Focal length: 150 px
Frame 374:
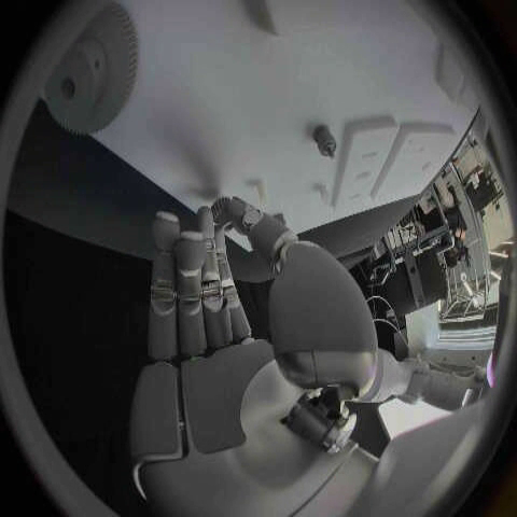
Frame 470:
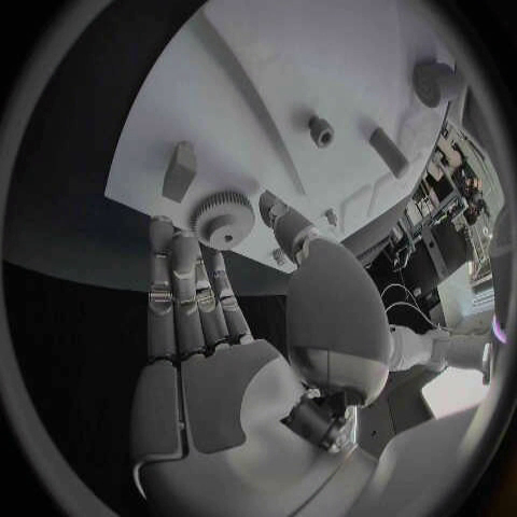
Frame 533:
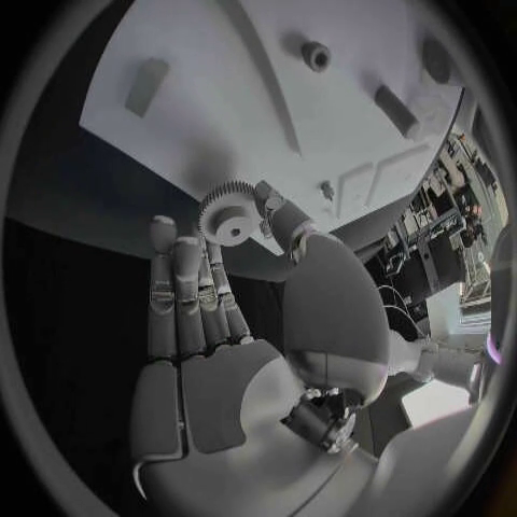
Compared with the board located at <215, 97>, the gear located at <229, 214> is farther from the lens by 4.9 centimetres.
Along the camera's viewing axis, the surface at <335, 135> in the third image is 10.1 centimetres out.
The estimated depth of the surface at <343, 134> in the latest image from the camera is 10.0 centimetres.
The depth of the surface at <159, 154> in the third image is 9.3 centimetres.
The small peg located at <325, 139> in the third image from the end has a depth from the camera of 8.3 centimetres.
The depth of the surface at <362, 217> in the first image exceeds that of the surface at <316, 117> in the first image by 16.7 centimetres.
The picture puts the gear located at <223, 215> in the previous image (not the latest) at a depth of 12.0 centimetres.
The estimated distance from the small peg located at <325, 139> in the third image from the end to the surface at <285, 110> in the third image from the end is 3.2 centimetres.
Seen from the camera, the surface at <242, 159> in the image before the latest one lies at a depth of 9.8 centimetres.
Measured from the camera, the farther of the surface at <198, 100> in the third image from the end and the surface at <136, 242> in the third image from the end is the surface at <136, 242> in the third image from the end.
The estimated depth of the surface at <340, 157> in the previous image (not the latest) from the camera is 10.6 centimetres.
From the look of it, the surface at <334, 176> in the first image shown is 13.5 centimetres from the camera.
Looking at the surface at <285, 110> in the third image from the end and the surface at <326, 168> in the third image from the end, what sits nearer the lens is the surface at <285, 110> in the third image from the end.
